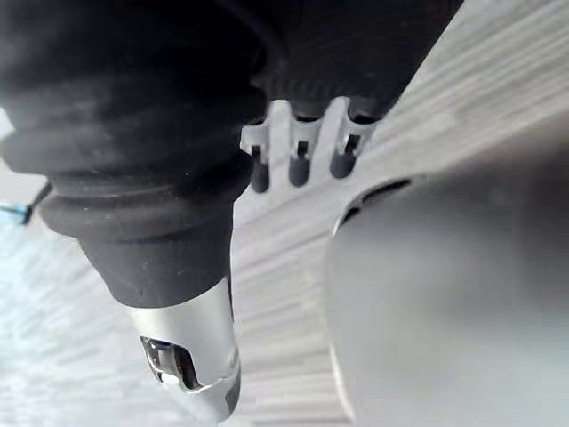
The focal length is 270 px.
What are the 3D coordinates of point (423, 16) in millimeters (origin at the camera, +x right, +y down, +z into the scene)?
(36, -52, 67)

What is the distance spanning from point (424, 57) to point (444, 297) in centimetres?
10.5

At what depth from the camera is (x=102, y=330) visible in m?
1.05

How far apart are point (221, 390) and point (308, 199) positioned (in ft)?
1.75

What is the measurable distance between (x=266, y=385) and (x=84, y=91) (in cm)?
73.6

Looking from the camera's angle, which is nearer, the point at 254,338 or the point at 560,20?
the point at 560,20

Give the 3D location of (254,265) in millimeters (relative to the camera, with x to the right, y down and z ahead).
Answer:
(-60, 104, 672)

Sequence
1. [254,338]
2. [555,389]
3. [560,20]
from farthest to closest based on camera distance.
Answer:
[254,338] > [560,20] > [555,389]

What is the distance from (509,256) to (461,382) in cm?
5.9

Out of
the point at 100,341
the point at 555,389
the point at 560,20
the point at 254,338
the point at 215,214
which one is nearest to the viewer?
the point at 215,214

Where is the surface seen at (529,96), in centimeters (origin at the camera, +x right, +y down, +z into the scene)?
(38.8, -19.8, 41.1)

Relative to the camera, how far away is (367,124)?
0.13 metres

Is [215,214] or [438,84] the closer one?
[215,214]

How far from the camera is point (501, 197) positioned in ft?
0.40

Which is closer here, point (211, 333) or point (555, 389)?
point (211, 333)

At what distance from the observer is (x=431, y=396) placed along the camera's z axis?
0.12 meters

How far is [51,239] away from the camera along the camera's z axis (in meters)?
1.32

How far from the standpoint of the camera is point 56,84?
0.04 m

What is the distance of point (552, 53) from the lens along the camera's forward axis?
0.40 meters

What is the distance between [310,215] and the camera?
593mm

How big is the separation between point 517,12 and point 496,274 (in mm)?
549

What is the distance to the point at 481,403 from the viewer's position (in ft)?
0.37

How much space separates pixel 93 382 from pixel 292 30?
4.739ft
